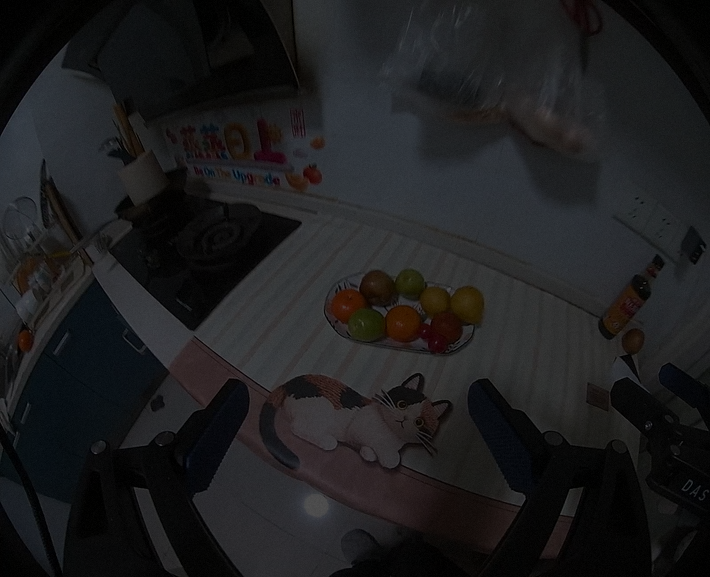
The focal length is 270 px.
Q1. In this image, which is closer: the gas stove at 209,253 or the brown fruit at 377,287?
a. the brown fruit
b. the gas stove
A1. a.

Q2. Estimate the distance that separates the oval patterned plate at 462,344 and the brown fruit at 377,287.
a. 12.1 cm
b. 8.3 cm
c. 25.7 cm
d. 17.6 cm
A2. d.

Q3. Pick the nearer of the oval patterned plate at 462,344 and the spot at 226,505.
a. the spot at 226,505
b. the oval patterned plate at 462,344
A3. b.

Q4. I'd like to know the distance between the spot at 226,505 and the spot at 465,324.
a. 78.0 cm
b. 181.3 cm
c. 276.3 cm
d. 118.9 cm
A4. d.

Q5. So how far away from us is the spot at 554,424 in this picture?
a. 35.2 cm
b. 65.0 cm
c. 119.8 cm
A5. a.

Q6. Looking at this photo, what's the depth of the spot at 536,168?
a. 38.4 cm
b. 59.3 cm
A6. a.

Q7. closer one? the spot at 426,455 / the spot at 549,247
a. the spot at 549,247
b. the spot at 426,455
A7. b.

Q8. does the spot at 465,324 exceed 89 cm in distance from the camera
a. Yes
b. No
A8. b.

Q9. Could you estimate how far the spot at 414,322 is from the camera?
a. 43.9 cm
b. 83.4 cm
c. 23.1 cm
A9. a.

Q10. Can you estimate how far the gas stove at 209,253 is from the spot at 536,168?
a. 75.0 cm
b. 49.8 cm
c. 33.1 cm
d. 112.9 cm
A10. a.

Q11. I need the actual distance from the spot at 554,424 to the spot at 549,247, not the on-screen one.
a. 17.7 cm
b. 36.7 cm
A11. b.

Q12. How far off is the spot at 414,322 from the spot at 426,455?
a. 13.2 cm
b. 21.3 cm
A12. b.

